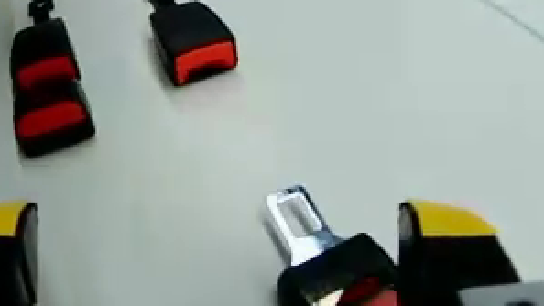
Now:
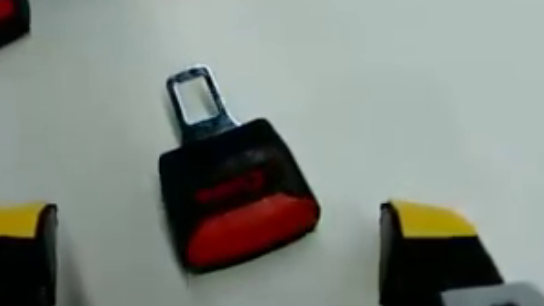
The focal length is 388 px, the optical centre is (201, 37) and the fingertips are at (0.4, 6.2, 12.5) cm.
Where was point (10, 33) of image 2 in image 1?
[75, 137]
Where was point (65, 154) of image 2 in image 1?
[164, 270]
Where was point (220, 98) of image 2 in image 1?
[320, 213]
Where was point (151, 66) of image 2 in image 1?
[235, 181]
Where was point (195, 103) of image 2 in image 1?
[295, 218]
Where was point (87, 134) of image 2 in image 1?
[183, 248]
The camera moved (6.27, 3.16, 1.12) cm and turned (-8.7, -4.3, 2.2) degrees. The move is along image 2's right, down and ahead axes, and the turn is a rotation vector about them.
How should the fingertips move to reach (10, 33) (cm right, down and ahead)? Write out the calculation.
Same point in image 1: (75, 137)
Lens distortion: too large to triangulate
Depth by eye ≈ 22.2 cm
Right of the camera ≈ -12.0 cm
Down from the camera ≈ -0.2 cm
From the fingertips = (right, down, depth) - fingertips = (-12.0, -0.2, 22.2) - (0.4, 6.2, 12.5) = (-12.4, -6.4, 9.7) cm
Between the fingers? no
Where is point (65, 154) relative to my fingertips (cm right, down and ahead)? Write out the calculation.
Same point in image 1: (164, 270)
Lens distortion: large, but it mostly cancels out here
Corrected for the turn = (164, 270) rotated by (8.7, 4.3, -2.2) degrees = (202, 196)
Parallax in x = 202 - 65 = 137 px
Pixels from centre = 202 - 201 = 1 px
Depth = (focal length * move right - pixels from centre * move ahead) / parallax = (388 * 6.27 - 1 * 1.12) / 137 = (2432.76 - 1.12) / 137 = 2431.64 / 137 = 17.7 cm
Right of the camera ≈ -6.8 cm
Down from the camera ≈ 5.8 cm
From the fingertips = (right, down, depth) - fingertips = (-6.8, 5.8, 17.7) - (0.4, 6.2, 12.5) = (-7.2, -0.4, 5.2) cm
Between the fingers? no
